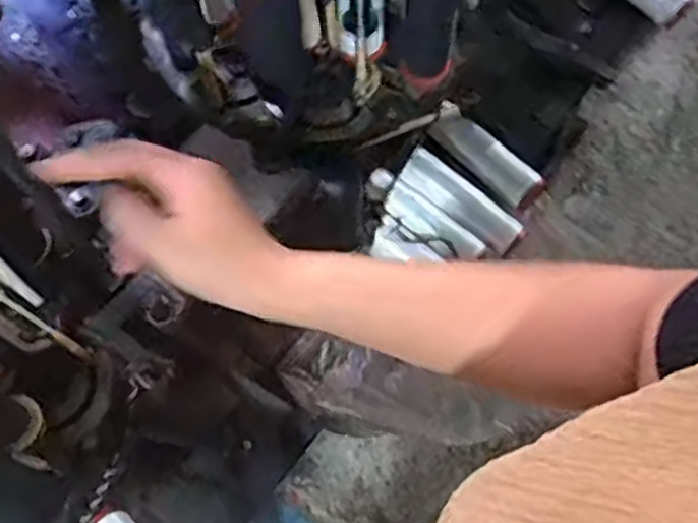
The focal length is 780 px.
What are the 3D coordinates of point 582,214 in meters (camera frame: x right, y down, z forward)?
(0.435, -0.088, 1.465)

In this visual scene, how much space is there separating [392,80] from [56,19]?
0.39 meters

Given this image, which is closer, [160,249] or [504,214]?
[160,249]

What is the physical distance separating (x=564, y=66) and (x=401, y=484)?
31.19 inches

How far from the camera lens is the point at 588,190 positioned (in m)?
1.50

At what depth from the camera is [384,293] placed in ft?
1.45

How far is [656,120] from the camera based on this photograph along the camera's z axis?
153.5cm

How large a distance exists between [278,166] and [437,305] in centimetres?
30.7

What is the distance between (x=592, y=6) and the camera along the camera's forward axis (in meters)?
0.92

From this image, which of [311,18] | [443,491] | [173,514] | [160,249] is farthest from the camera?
[443,491]

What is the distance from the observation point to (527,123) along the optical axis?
89.4cm

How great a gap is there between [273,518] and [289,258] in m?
0.98

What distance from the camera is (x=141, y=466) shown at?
0.72m

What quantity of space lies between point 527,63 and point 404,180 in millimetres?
186

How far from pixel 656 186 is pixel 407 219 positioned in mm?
875

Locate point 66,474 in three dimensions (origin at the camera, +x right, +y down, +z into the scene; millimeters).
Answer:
(-206, 156, 565)

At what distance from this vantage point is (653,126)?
1534 mm

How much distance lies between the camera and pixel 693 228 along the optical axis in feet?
4.78

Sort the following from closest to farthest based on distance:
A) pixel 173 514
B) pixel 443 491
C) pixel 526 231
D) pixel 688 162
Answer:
1. pixel 173 514
2. pixel 526 231
3. pixel 443 491
4. pixel 688 162

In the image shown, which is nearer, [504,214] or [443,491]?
[504,214]

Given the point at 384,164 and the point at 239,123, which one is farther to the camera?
the point at 384,164

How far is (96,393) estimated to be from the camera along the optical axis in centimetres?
58.8

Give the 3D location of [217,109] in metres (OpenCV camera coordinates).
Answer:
(-0.112, -0.129, 0.668)
